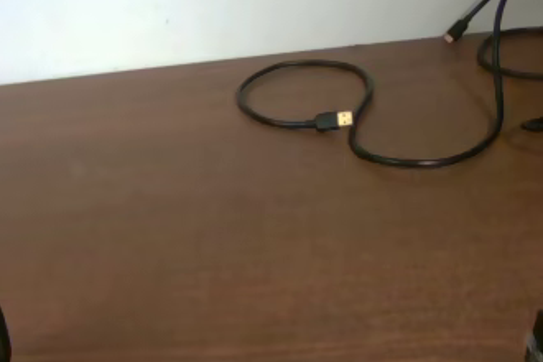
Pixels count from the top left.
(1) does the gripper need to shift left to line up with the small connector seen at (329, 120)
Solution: no
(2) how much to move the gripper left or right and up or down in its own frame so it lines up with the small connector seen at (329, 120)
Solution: 0.049 m right and 0.113 m down
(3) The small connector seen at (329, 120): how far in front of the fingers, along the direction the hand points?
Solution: 0.365 m
